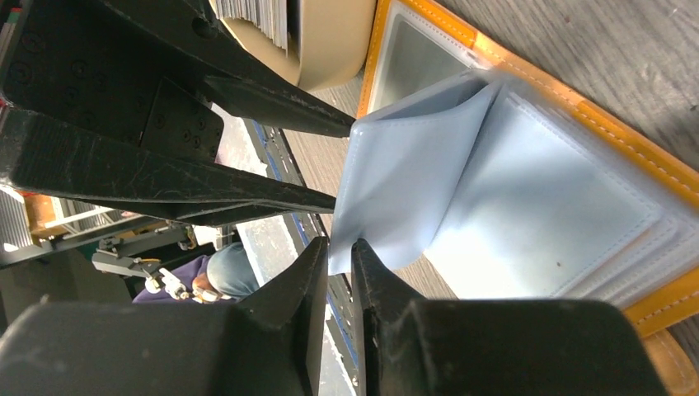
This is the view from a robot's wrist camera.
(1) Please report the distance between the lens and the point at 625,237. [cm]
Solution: The camera is 9.4 cm from the point at 625,237.
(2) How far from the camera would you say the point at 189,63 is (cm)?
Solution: Close to 13.6 cm.
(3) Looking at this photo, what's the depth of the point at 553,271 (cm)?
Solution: Somewhere near 11.6 cm.
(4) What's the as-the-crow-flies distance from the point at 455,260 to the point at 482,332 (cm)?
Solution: Around 13.5 cm, point to point.
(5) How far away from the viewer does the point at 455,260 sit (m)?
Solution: That's 0.161 m.
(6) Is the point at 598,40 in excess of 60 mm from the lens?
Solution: yes
